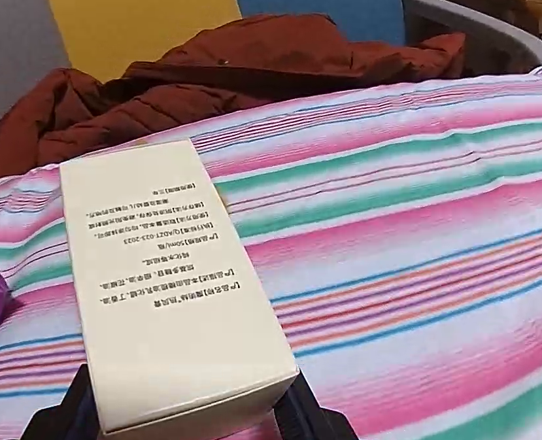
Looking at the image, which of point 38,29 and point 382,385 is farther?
point 38,29

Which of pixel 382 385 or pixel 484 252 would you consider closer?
pixel 382 385

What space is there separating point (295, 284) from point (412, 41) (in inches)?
34.10

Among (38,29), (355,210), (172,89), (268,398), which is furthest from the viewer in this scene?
(38,29)

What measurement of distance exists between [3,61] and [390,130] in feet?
2.827

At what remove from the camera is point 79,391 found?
0.084 metres

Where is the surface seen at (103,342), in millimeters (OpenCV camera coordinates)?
(-40, 29, 87)

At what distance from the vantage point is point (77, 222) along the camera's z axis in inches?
4.31

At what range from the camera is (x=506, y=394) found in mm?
122

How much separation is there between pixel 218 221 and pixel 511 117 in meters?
0.279

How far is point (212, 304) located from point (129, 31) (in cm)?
81.4

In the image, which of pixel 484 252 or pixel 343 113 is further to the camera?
pixel 343 113

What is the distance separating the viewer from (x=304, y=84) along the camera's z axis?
39.7 centimetres

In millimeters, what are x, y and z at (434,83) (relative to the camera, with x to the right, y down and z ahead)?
(155, -127, 336)

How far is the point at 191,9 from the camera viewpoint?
74.4 centimetres

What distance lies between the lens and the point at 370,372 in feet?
0.461

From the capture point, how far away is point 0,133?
44.6 cm

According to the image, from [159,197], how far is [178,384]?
5.9 centimetres

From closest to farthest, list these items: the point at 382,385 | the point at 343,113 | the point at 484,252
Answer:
the point at 382,385
the point at 484,252
the point at 343,113

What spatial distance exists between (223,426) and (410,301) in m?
0.098

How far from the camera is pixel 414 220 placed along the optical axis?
204 millimetres

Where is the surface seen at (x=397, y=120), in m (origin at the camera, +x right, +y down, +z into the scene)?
(0.098, -0.075, 0.288)

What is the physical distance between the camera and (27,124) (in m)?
0.442
